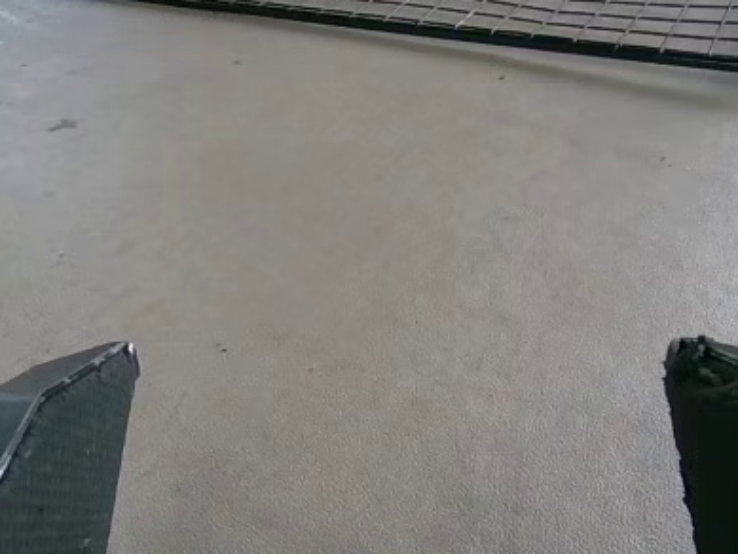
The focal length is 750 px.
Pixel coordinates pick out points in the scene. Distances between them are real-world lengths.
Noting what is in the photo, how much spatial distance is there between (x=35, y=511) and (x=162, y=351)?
89 millimetres

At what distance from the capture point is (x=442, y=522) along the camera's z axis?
12.2 centimetres

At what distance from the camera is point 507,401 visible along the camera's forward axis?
140mm

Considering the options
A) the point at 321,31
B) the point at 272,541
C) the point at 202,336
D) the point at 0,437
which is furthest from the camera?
the point at 321,31

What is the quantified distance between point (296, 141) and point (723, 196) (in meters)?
0.111

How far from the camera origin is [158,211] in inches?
7.60

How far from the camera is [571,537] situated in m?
0.118

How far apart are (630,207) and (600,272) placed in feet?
0.082

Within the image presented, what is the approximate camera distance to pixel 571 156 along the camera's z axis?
0.198m

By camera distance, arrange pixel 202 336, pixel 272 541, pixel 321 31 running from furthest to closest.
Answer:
pixel 321 31, pixel 202 336, pixel 272 541

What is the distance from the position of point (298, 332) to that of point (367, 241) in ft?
0.107

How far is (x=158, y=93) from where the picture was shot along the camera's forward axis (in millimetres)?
241

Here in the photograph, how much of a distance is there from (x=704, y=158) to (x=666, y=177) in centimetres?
1.4

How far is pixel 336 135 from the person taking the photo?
0.703 feet

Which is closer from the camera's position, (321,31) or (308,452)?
(308,452)

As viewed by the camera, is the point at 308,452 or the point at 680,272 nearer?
the point at 308,452

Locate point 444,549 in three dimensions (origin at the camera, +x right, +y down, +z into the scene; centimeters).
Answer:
(1.2, 4.3, 11.8)

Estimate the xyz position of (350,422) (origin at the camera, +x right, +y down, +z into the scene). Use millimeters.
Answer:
(-4, 27, 138)

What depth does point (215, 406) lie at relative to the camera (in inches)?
5.61

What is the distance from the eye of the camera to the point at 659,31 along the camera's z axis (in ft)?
0.797

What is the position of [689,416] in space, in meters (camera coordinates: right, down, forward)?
(0.040, 0.017, 0.094)

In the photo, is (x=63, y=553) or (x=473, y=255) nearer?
(x=63, y=553)

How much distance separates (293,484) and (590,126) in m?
0.133
